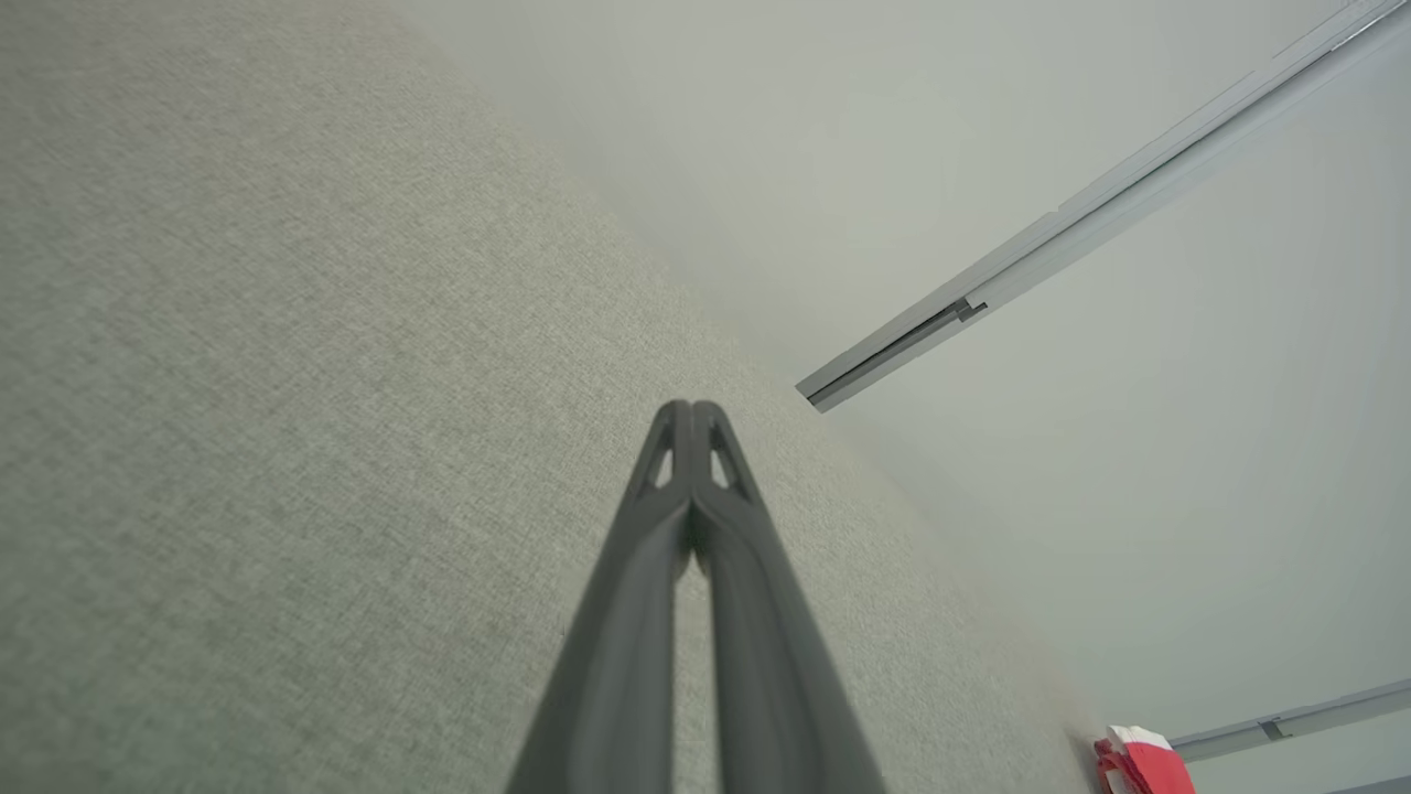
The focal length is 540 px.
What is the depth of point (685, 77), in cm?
59.1
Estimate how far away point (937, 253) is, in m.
0.65
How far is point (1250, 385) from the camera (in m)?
0.66
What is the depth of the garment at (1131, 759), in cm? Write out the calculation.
True size ≈ 6.9 cm
Edges: (1097, 759), (1182, 759)
Size in the image = 1182 − 1097 = 85 px
Distance from the camera = focal length × true size / size in the image = 540 × 6.9 / 85 = 43.8 cm
